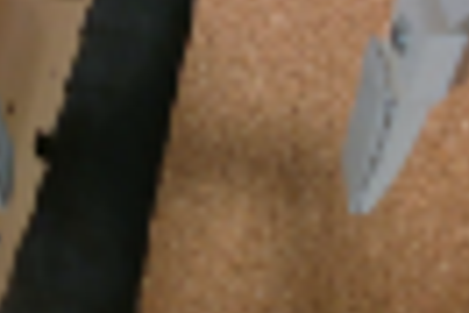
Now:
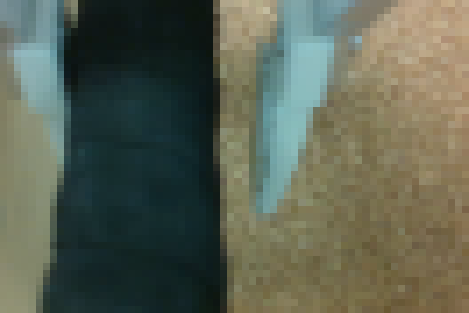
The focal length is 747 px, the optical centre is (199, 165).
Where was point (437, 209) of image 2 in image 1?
[376, 279]
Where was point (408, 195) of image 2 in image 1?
[354, 263]
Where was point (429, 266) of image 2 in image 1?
out of view
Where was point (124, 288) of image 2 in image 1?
out of view
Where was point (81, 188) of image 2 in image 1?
[36, 243]
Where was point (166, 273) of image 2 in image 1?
out of view
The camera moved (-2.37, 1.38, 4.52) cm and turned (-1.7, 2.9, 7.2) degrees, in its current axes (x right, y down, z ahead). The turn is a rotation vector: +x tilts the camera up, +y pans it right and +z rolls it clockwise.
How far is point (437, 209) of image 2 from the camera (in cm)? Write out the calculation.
Match in image 1: (376, 279)
Lens distortion: small
With the camera's turn undone = (376, 279) rotated by (1.7, -2.9, -7.2) degrees = (347, 235)
Disparity in x = 347 - 437 = -90 px
Pixels from centre = 347 - 199 = 148 px
Depth = (focal length · move right - pixels from centre · move ahead) / disparity = (747 · (-2.37) - 148 · 4.52) / (-90) = (-1770.39 - 668.96) / (-90) = -2439.35 / (-90) = 27.1 cm
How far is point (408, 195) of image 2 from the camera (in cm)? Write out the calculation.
Match in image 1: (354, 263)
Lens distortion: small
With the camera's turn undone = (354, 263) rotated by (1.7, -2.9, -7.2) degrees = (324, 222)
Disparity in x = 324 - 408 = -84 px
Pixels from centre = 324 - 199 = 125 px
Depth = (focal length · move right - pixels from centre · move ahead) / disparity = (747 · (-2.37) - 125 · 4.52) / (-84) = (-1770.39 - 565) / (-84) = -2335.39 / (-84) = 27.8 cm
